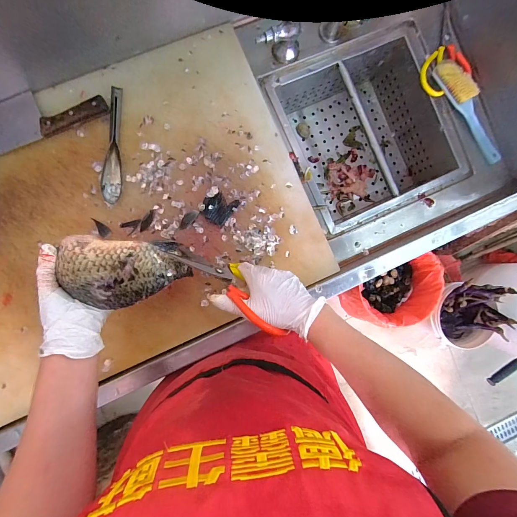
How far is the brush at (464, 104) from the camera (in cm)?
56.0
